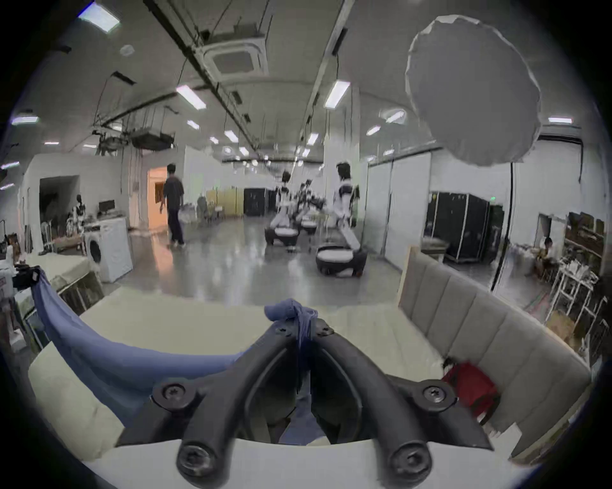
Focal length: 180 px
The spot at (x=398, y=326) — depth, in metres?
About 0.80 m.

I'd like the distance from the camera to the spot at (x=452, y=201). (in metres)
About 2.92 m.

Is the camera more than 3 m away from the spot at (x=245, y=187)?
Yes.

Check which of the spot at (x=433, y=201) and the spot at (x=314, y=295) is farther from the camera.
The spot at (x=433, y=201).

Measure the spot at (x=245, y=187) to the spot at (x=375, y=345), straight line. (in metres)
About 7.65 m.

Looking at this photo, is the spot at (x=298, y=291) or the spot at (x=375, y=345) farther from where the picture was taken?
The spot at (x=298, y=291).

Estimate the real-world distance between the spot at (x=398, y=326) and the spot at (x=314, y=295). (in metres)
About 1.27 m.

